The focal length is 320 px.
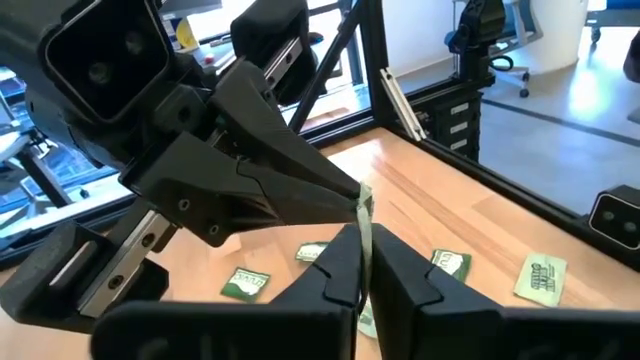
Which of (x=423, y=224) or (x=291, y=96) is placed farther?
(x=423, y=224)

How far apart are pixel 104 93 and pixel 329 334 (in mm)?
140

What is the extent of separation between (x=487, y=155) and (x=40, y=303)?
225.1 centimetres

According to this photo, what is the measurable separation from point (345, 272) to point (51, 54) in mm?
123

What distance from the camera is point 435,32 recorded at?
10.818 feet

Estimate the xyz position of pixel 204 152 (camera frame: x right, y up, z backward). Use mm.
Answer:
(-50, 13, -136)

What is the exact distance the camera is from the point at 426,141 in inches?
22.47

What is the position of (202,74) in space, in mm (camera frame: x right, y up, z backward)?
(-61, 55, -163)

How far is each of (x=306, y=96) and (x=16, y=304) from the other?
0.530 meters

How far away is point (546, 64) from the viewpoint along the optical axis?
9.281 feet

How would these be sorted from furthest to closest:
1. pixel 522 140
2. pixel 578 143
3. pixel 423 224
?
pixel 522 140, pixel 578 143, pixel 423 224

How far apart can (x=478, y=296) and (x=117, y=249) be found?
14.2 cm

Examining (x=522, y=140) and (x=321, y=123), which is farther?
(x=522, y=140)

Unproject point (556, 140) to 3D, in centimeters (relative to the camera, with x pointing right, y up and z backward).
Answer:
(146.2, 27.0, -200.7)

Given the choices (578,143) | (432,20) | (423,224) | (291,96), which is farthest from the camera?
(432,20)

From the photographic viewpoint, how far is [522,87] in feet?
9.067

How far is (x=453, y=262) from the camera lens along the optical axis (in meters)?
0.335

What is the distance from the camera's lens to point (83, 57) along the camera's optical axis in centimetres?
11.8

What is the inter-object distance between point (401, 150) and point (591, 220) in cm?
29.9

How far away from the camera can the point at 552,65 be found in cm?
283.3

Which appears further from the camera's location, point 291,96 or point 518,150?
point 518,150

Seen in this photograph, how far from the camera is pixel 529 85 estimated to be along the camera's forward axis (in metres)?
2.817

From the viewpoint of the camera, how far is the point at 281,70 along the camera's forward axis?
0.188 meters
